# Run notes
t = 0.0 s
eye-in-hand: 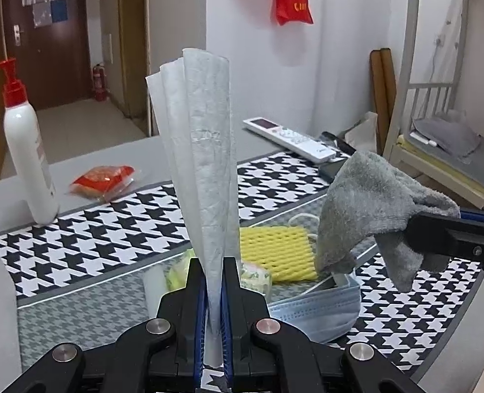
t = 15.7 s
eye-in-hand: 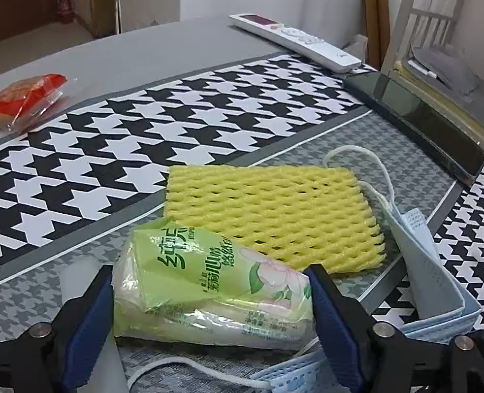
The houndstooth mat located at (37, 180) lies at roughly 16.4 cm from the camera.
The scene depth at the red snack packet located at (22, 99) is 18.5 cm.
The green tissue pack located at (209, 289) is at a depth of 10.0 cm.
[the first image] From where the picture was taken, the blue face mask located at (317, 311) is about 21.8 cm away.
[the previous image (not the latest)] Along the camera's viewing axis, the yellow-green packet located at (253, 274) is 23.8 cm out.
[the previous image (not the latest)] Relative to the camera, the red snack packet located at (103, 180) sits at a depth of 36.0 cm.
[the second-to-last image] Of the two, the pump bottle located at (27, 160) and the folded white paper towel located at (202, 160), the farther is the pump bottle.
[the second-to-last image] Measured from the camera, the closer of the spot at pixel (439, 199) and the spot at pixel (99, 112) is the spot at pixel (439, 199).
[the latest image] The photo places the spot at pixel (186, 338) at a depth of 9.9 cm.
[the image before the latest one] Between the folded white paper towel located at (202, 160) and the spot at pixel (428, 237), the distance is 11.3 cm.
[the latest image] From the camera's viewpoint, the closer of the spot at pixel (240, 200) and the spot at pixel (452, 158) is the spot at pixel (240, 200).
